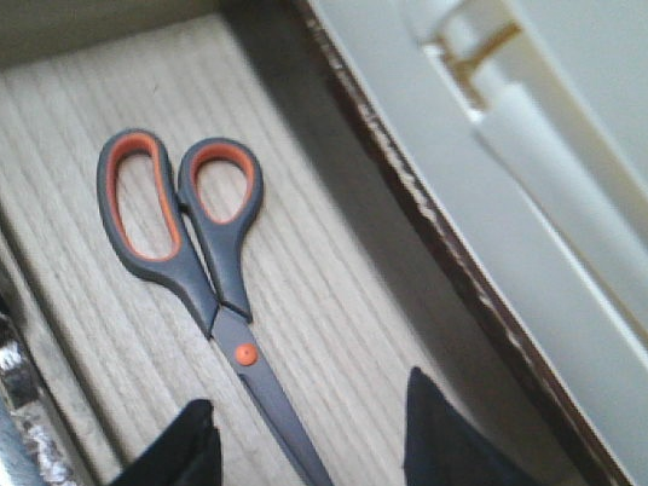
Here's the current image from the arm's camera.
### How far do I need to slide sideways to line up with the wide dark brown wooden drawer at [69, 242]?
10.8 centimetres left

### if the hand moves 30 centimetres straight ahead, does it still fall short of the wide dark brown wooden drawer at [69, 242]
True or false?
False

